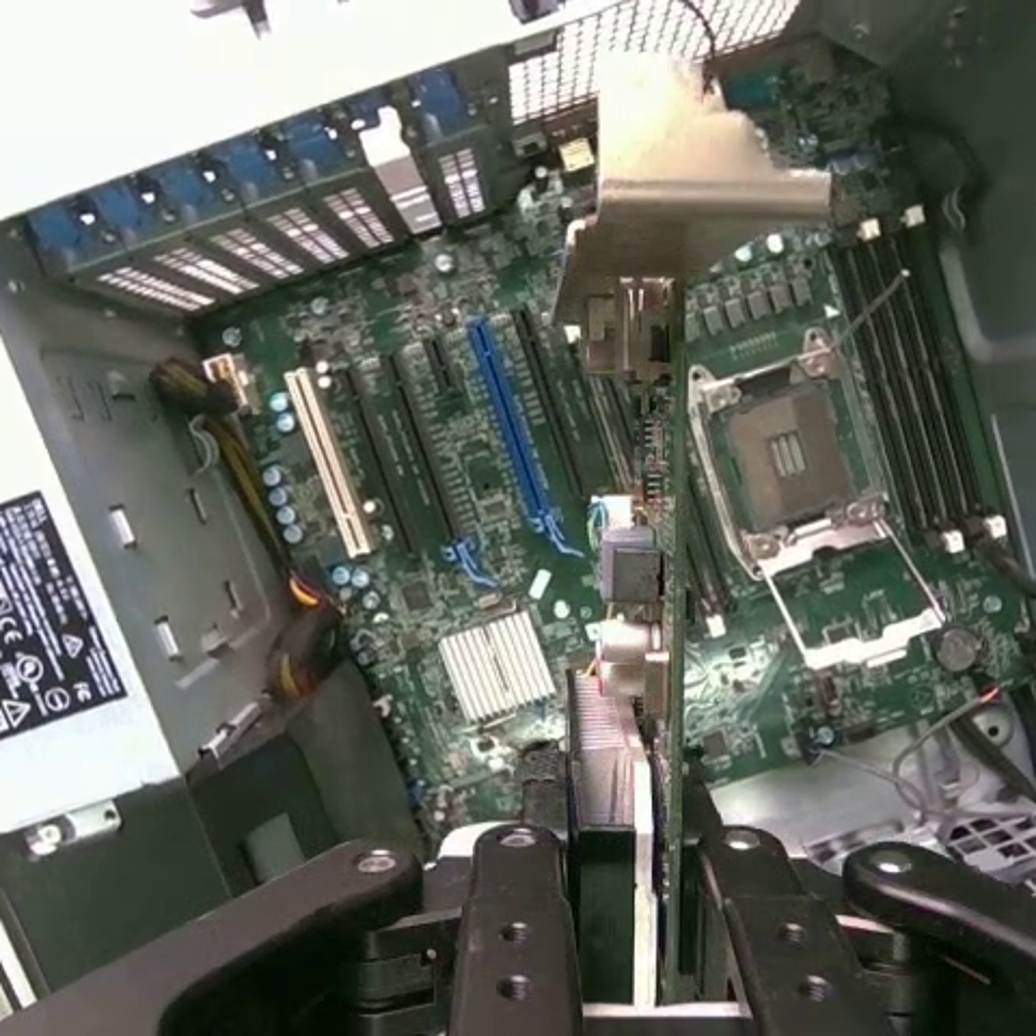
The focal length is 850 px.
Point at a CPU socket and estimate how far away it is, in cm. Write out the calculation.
Position in the image: (778, 430)
Opposite edges: (760, 370), (818, 549)
Apparent size = √((818 - 760)² + (549 - 370)²) = 188 px
Actual size ≈ 8.5 cm
Distance = focal length × actual size / apparent size = 850 × 8.5 / 188 = 38.4 cm
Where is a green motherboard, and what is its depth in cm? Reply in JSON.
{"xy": [415, 339], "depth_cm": 38.1}
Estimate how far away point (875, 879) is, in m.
0.098
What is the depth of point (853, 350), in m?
0.387
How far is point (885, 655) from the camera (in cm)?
34.8
